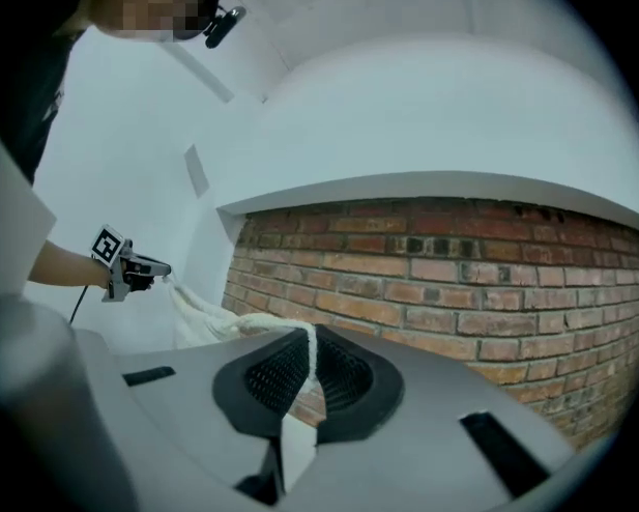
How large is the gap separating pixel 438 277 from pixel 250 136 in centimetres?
102.7

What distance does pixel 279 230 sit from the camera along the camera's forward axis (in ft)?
1.939

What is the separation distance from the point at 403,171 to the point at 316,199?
0.255m

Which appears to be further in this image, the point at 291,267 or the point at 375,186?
the point at 291,267

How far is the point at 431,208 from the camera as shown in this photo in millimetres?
360

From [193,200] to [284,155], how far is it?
546 mm

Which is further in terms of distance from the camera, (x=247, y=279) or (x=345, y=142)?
(x=247, y=279)

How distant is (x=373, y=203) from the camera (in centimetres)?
44.2

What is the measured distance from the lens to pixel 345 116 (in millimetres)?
384

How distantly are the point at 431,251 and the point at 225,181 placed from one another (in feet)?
2.793

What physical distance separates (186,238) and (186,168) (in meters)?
0.373

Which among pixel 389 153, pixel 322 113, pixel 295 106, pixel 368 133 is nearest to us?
pixel 389 153

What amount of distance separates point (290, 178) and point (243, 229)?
0.425 metres

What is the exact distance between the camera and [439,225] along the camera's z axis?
34.3cm

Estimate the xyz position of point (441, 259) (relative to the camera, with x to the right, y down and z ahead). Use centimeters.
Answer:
(29.7, 1.1, 32.5)

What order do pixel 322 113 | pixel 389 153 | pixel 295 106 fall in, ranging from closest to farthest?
pixel 389 153 < pixel 322 113 < pixel 295 106

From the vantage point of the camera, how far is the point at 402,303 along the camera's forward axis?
1.130 feet

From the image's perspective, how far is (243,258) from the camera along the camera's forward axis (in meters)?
0.649

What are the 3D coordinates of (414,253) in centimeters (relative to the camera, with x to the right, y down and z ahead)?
(24.0, -0.5, 35.9)

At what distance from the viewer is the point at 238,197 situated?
52.4cm

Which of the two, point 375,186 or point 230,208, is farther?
point 230,208

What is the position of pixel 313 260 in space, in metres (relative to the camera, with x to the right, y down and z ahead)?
(-0.020, 0.015, 0.488)

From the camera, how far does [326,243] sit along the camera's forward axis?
18.98 inches
